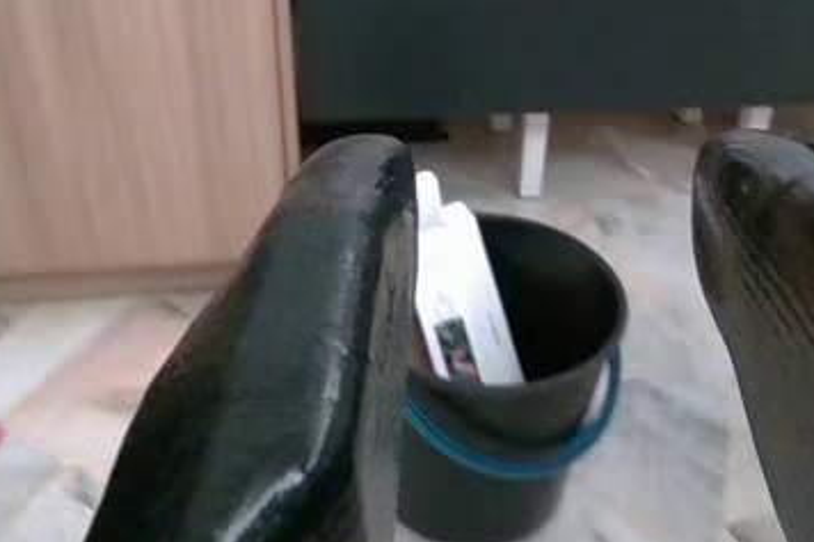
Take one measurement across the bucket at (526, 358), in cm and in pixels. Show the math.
True size: about 35.6 cm
Edge pixels: (444, 541), (580, 242)
Size in pixels = sqrt((580 - 444)^2 + (541 - 242)^2) = 328 px
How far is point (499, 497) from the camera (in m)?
0.943
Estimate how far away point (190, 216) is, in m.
1.240
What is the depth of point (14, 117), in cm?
113.4
